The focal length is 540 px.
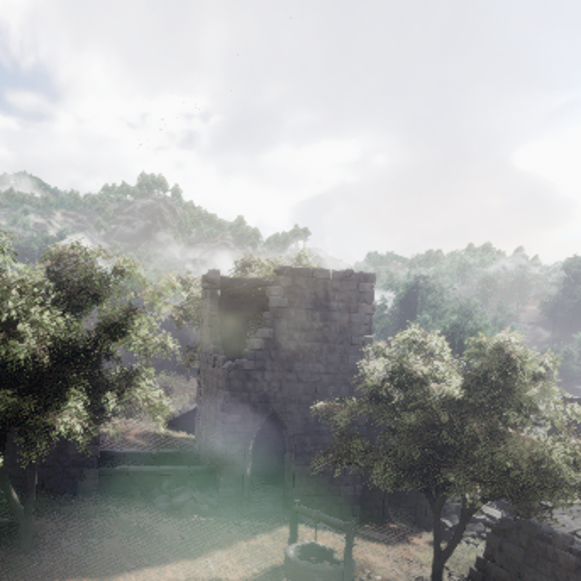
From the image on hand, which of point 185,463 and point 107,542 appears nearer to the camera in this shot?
point 107,542

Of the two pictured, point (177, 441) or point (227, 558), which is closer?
point (227, 558)

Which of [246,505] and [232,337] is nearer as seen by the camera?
[246,505]

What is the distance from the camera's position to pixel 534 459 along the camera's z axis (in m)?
13.4

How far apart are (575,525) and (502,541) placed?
401cm

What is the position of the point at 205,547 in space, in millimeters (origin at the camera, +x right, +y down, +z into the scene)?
(-2579, 7869, 15286)

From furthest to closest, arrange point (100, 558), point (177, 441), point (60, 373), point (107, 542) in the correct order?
1. point (177, 441)
2. point (107, 542)
3. point (100, 558)
4. point (60, 373)

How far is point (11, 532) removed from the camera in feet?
44.5

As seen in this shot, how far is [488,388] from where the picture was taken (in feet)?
53.0

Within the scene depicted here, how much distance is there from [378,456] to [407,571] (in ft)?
12.2

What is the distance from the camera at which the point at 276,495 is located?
23.1m

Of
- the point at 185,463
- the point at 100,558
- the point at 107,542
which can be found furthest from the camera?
the point at 185,463

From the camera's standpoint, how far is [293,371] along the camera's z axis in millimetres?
21378

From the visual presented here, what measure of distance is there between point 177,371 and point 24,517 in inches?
1653

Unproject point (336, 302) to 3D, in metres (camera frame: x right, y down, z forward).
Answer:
(1.70, 0.66, 22.22)

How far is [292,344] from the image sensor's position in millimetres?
21447

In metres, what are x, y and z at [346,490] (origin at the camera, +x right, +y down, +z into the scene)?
(2.24, 8.34, 21.74)

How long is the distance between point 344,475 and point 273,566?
24.6 feet

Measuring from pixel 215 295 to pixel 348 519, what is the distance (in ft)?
36.9

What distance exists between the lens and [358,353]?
22382 mm

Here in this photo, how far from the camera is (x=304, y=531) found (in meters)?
17.6

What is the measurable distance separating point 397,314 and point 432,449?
31.4 m

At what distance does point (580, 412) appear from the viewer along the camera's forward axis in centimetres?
1638
